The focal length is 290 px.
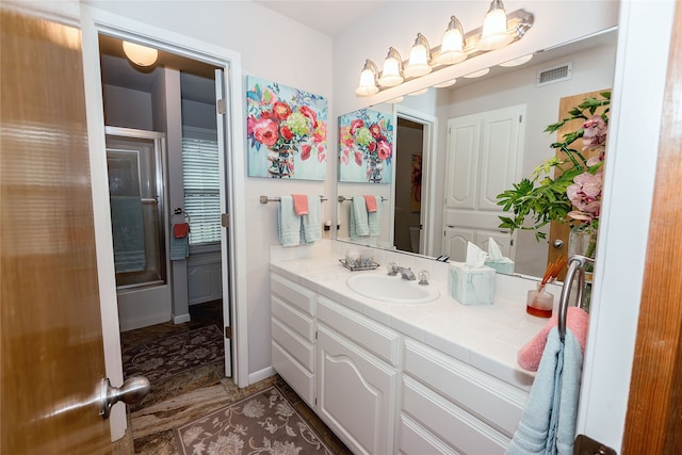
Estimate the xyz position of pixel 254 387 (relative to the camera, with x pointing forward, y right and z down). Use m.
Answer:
(1.99, -0.60, 1.10)

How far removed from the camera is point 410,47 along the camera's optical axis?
1.67m

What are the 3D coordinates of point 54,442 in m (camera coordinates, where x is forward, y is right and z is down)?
(0.29, -0.29, 0.22)

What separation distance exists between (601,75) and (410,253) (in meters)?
1.16

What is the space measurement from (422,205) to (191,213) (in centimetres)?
289

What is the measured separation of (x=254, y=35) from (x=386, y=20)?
2.75 feet

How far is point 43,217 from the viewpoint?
0.29 metres

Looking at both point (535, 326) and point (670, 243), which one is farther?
point (535, 326)

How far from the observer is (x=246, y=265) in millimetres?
1938

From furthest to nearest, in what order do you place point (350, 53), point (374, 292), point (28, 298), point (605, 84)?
point (350, 53) → point (374, 292) → point (605, 84) → point (28, 298)

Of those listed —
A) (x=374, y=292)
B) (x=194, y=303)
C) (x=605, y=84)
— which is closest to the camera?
(x=605, y=84)

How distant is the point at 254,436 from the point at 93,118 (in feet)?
5.94

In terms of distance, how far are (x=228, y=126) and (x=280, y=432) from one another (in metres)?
1.82

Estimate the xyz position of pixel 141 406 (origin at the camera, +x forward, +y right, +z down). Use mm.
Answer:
(1789, -1238, 1109)

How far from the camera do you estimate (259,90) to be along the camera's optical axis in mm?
1862

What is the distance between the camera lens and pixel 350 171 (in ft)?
7.17

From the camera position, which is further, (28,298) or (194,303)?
(194,303)

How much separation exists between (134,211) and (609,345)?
3.56 m

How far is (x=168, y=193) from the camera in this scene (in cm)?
290

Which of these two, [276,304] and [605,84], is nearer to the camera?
[605,84]

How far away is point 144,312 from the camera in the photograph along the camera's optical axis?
2832 millimetres

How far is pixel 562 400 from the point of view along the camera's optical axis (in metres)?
0.52

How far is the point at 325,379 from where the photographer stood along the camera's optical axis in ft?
5.05
